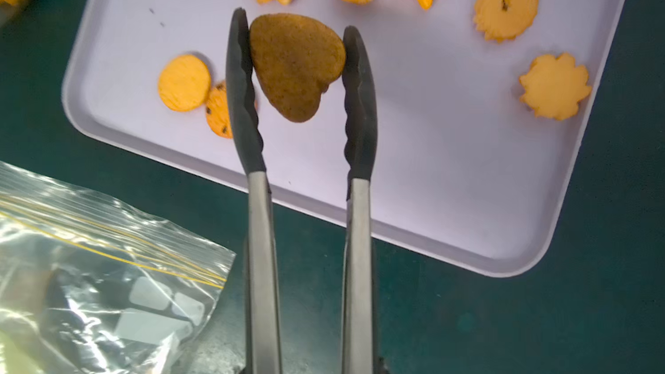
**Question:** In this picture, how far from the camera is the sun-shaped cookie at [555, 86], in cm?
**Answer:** 20 centimeters

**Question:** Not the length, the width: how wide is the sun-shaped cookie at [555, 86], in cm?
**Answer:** 4 centimeters

